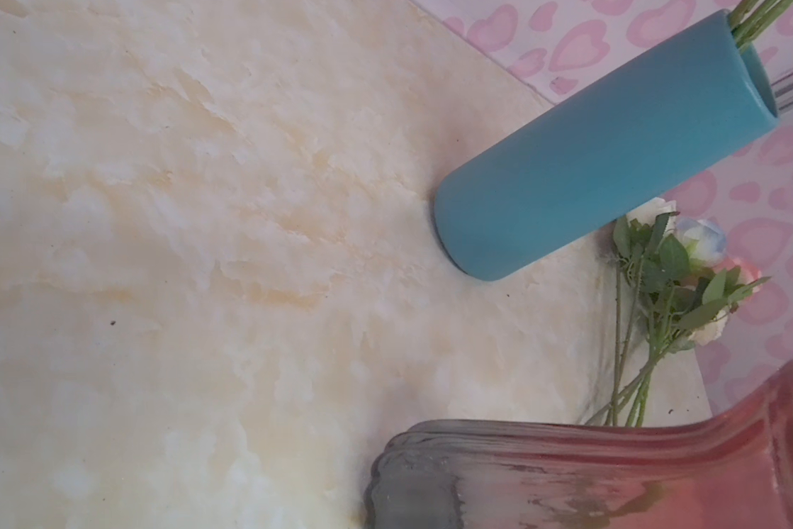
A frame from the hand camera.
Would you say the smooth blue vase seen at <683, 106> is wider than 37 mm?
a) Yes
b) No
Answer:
a)
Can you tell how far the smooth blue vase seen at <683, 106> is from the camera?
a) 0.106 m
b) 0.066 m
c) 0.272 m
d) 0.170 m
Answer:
c)
